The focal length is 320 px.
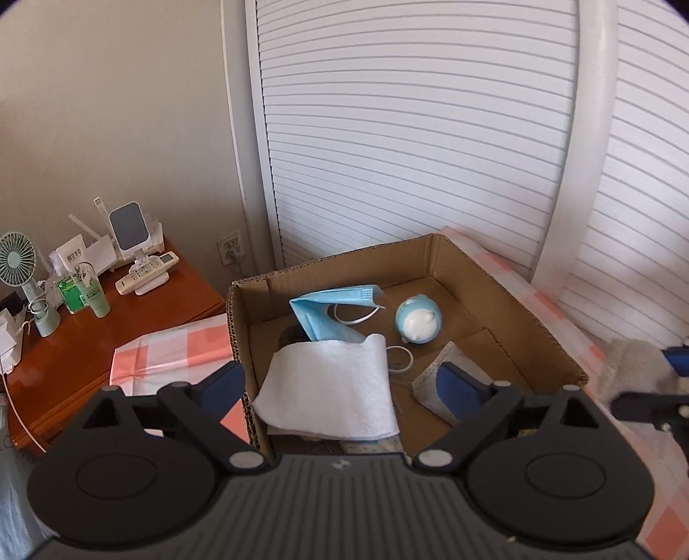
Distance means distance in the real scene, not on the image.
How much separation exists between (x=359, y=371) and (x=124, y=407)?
20.8 centimetres

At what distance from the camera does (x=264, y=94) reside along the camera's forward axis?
706 mm

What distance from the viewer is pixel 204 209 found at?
834 millimetres

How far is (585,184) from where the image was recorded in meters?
0.29

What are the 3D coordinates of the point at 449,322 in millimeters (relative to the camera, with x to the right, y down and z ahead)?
(121, 36, 344)

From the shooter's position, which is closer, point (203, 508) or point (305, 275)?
point (203, 508)

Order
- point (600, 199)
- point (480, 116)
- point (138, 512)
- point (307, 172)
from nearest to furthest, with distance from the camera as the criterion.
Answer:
point (138, 512)
point (600, 199)
point (480, 116)
point (307, 172)

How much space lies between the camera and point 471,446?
60mm

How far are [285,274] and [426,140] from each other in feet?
1.11

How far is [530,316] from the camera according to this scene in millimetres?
256

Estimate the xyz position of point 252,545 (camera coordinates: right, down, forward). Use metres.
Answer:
(-0.014, 0.040, 0.037)

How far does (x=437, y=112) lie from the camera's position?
0.44 m

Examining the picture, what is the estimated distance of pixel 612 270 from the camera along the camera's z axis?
12.38 inches

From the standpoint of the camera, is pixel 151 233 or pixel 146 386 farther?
pixel 151 233

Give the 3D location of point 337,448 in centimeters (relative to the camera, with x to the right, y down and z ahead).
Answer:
(-0.3, 12.4, 23.1)

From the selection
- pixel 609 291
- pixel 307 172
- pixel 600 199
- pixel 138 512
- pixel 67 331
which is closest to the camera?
pixel 138 512

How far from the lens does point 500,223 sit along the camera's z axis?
0.46 m

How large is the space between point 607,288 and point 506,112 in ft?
0.93

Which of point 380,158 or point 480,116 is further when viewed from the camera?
point 380,158

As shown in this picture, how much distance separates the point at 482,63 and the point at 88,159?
80.7 centimetres

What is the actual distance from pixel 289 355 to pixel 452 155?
0.40 metres

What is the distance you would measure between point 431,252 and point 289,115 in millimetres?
528

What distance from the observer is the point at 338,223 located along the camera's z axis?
75.4cm
